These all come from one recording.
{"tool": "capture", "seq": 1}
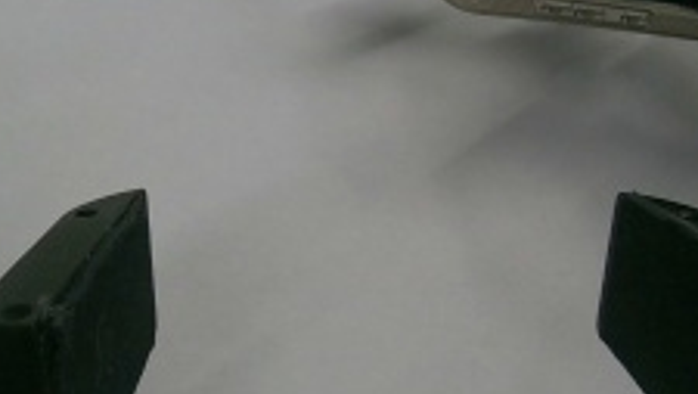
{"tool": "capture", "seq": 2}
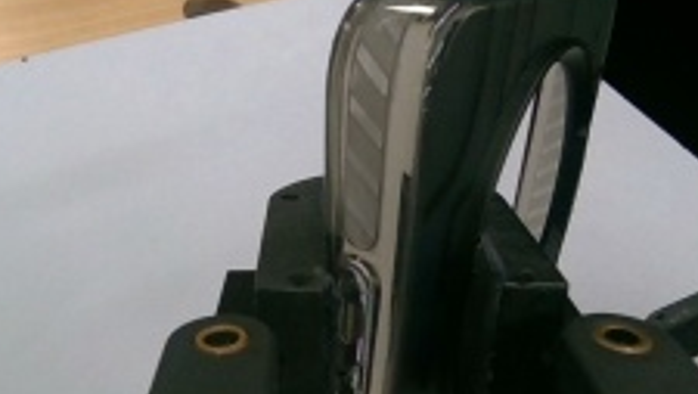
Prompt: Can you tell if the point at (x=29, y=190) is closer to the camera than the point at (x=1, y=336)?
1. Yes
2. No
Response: 2

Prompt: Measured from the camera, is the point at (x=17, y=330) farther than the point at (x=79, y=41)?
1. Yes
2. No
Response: 2

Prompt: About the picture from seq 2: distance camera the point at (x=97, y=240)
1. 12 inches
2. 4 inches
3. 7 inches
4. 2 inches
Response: 1

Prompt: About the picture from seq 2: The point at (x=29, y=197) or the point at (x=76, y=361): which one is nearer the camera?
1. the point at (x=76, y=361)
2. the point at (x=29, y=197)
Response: 1

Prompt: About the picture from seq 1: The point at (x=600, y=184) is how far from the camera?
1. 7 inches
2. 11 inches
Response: 2

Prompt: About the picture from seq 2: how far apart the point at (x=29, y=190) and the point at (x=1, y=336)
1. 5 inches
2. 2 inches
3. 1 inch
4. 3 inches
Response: 4

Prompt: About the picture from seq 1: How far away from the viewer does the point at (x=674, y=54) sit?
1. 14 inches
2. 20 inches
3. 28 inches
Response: 1

